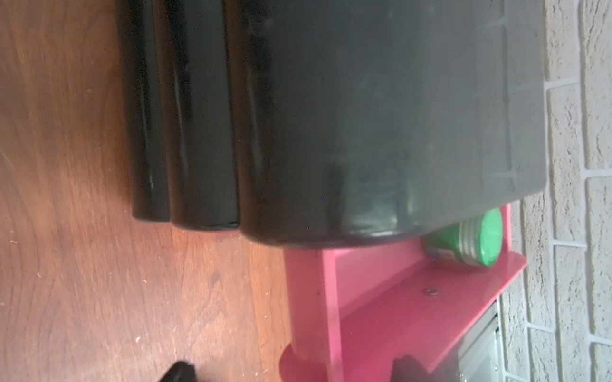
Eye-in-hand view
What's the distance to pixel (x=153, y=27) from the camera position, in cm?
14.3 centimetres

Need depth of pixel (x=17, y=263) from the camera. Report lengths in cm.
16.5 centimetres

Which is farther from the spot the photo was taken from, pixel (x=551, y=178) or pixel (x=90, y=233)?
Pixel (x=551, y=178)

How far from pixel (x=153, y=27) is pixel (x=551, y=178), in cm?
65.4 centimetres

